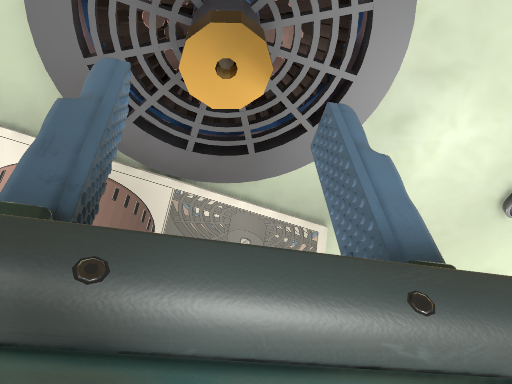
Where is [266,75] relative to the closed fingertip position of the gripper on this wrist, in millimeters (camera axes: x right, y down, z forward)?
(14, -16, 17)

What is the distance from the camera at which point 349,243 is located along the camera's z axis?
0.115m

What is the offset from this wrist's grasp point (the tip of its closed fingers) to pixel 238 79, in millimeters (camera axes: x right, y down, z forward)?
(3, -14, 17)

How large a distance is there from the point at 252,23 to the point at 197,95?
0.113ft

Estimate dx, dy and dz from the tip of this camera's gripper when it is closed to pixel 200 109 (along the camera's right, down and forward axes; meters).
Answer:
(-0.018, -0.012, 0.065)

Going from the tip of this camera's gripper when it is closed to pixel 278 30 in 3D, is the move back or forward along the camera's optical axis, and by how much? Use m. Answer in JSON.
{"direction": "forward", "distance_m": 0.043}

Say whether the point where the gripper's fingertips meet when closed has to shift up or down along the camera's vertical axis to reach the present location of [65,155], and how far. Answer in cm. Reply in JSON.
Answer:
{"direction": "down", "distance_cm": 2.1}

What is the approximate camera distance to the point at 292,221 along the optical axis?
376 mm

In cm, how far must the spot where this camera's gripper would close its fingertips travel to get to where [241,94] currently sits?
2.3

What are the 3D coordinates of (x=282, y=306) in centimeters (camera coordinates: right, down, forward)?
(0.4, 1.6, 6.1)

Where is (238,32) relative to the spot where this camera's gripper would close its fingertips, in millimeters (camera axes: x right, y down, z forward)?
(3, -28, 5)

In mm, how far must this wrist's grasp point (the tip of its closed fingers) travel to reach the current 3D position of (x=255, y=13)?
61

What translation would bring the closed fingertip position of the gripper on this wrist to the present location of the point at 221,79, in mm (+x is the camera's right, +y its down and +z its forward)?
(-4, -14, 17)

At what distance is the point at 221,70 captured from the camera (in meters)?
0.171

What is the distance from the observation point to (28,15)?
0.598 feet

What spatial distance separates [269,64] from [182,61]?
0.108 ft

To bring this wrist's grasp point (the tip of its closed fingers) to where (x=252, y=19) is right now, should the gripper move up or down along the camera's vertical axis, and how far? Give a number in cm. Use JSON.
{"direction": "up", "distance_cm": 4.0}

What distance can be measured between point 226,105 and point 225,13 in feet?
0.113

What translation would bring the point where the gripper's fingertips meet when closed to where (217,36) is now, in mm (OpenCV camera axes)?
(-4, -27, 6)

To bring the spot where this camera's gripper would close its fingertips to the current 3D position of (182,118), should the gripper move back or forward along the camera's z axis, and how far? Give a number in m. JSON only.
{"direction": "forward", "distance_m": 0.068}
